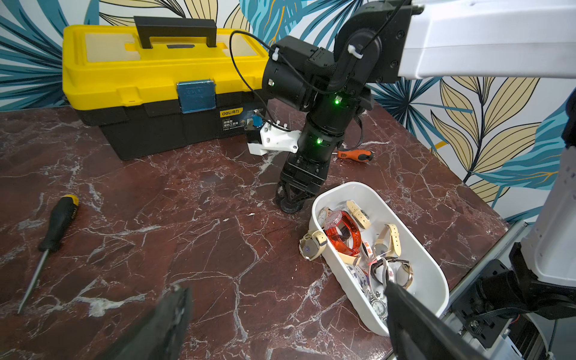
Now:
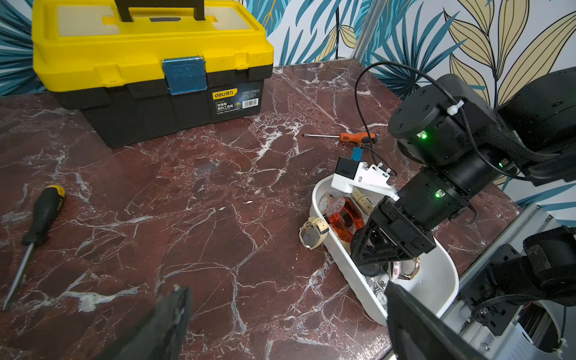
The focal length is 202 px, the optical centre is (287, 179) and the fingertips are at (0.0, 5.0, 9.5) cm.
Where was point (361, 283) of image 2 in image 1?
[358, 294]
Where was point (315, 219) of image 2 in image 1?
[314, 232]
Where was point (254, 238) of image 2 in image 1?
[256, 249]
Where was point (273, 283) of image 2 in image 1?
[274, 292]
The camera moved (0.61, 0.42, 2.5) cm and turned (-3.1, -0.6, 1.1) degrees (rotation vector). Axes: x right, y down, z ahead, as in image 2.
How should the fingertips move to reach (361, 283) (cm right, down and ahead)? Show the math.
Match in image 1: (358, 294)
Lens distortion: small
Corrected for the turn = (358, 294) rotated by (3.1, 0.6, -1.1) degrees = (360, 279)
Disparity in y = 279 − 283 = -4 px, too small to triangulate
Depth by eye ≈ 29.3 cm
Right of the camera ≈ 10.8 cm
Down from the camera ≈ 14.3 cm
From the fingertips = (right, down, depth) − fingertips = (10.8, 14.3, 29.3) − (0.0, 5.0, 9.5) = (10.8, 9.3, 19.8) cm
If I closed now, would that point be between the fingertips? no
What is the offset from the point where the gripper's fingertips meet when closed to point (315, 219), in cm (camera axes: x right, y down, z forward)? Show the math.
Match in image 1: (314, 232)
Lens distortion: small
Corrected for the turn = (314, 232) rotated by (3.1, 0.6, -1.1) degrees = (317, 220)
Disparity in x = 317 − 315 = 2 px, too small to triangulate
Depth by eye ≈ 31.5 cm
Right of the camera ≈ 4.4 cm
Down from the camera ≈ 5.9 cm
From the fingertips = (right, down, depth) − fingertips = (4.4, 5.9, 31.5) − (0.0, 5.0, 9.5) = (4.4, 0.9, 22.0) cm
If I closed now, would that point be between the fingertips? no
